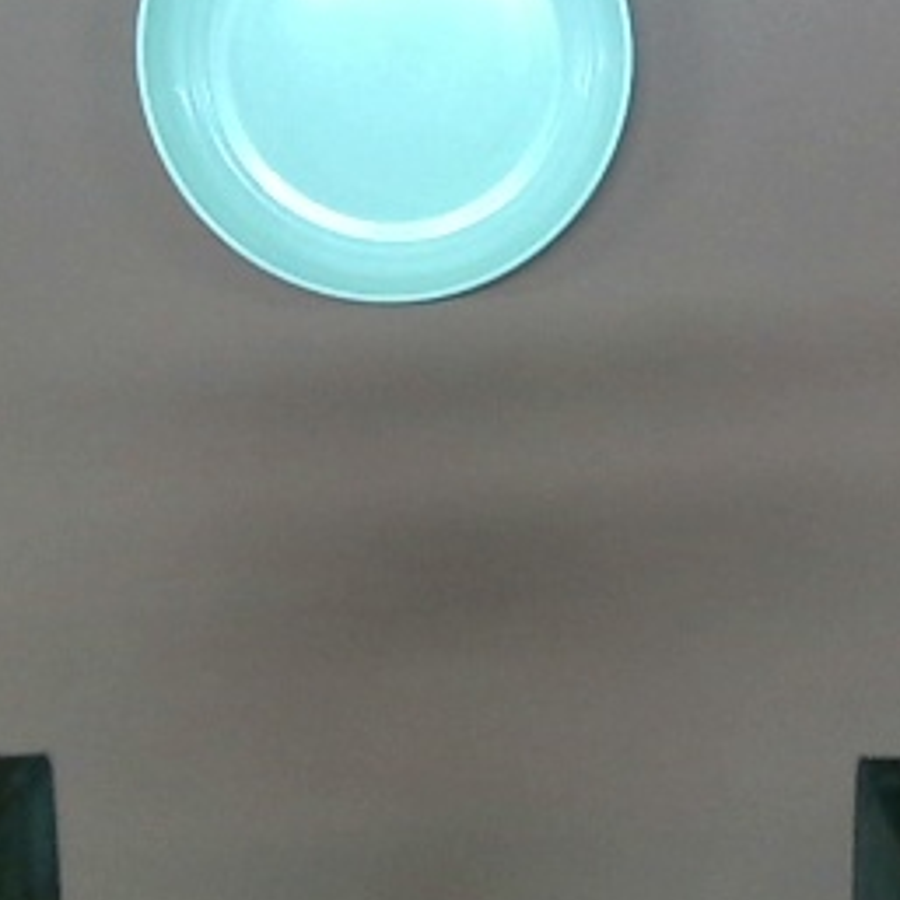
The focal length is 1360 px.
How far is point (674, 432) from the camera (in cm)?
58.8
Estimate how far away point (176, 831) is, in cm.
61.9
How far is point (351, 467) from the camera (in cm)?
59.1
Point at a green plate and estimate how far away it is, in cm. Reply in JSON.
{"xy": [379, 29], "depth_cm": 55.7}
